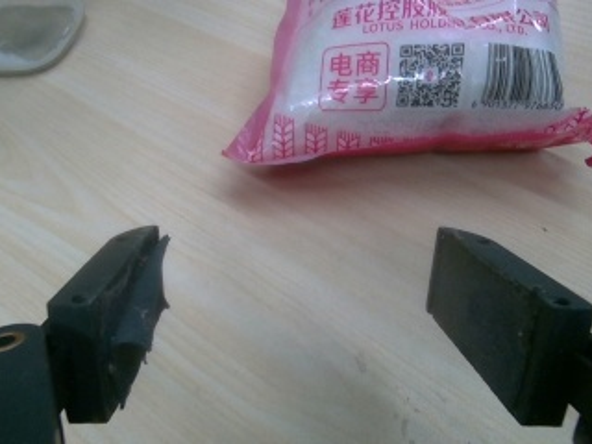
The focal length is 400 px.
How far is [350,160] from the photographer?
0.598 ft

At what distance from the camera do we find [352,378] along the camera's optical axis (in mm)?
133

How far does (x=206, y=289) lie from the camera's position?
0.480 ft

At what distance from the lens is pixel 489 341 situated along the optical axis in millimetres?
81

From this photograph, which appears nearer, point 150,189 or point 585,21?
point 150,189

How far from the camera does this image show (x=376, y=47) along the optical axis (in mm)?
152

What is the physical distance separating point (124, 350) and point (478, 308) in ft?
0.23

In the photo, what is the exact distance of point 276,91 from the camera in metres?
0.16

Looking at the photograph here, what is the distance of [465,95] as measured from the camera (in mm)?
151

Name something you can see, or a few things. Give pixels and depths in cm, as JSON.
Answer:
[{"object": "pink bag", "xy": [430, 78], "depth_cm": 15.0}]

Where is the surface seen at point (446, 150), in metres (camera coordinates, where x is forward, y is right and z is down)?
(0.187, 0.067, -0.032)

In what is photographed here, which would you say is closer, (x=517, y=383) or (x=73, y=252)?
(x=517, y=383)

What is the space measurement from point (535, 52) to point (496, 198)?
0.184 feet

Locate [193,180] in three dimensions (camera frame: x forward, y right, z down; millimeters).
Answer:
(172, -45, -18)

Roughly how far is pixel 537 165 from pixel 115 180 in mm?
185

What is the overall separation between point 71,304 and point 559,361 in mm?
79

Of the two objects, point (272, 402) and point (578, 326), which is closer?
point (578, 326)

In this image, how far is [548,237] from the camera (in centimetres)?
16.5
